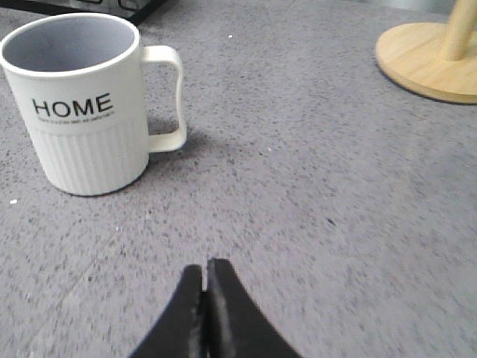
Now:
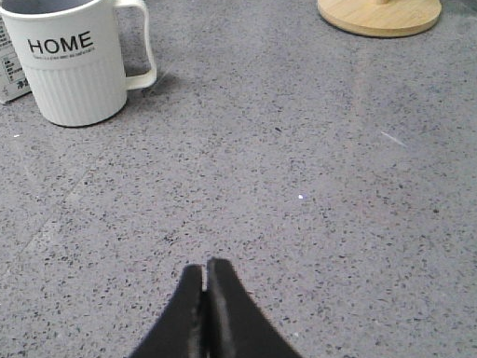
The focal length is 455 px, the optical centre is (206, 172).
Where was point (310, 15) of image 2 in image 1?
[366, 65]
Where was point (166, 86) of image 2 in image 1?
[195, 146]
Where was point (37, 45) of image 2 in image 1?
[44, 106]
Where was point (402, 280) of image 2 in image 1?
out of view
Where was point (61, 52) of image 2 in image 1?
[73, 116]
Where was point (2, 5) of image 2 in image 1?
[4, 53]
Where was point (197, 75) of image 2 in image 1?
[233, 134]
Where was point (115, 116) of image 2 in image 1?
[132, 184]
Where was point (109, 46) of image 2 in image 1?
[132, 108]
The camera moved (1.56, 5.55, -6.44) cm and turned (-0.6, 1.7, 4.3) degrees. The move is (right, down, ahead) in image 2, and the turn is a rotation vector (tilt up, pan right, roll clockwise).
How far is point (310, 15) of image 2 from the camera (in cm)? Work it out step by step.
In image 1: (366, 65)
Lens distortion: small
Corrected for the turn = (366, 65) rotated by (0.6, -1.7, -4.3) degrees = (343, 50)
Shift in y = 50 - 15 = 35 px
Pixels from centre = 50 - 172 = -122 px
Depth = (focal length × move down - pixels from centre × move ahead) / shift = (455 × 5.55 - (-122) × (-6.44)) / 35 = (2525.25 - 785.68) / 35 = 1739.57 / 35 = 49.7 cm
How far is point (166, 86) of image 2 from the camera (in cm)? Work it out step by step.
In image 1: (195, 146)
Lens distortion: small
Corrected for the turn = (195, 146) rotated by (0.6, -1.7, -4.3) degrees = (179, 143)
Shift in y = 143 - 86 = 57 px
Pixels from centre = 143 - 172 = -29 px
Depth = (focal length × move down - pixels from centre × move ahead) / shift = (455 × 5.55 - (-29) × (-6.44)) / 57 = (2525.25 - 186.76) / 57 = 2338.49 / 57 = 41.0 cm
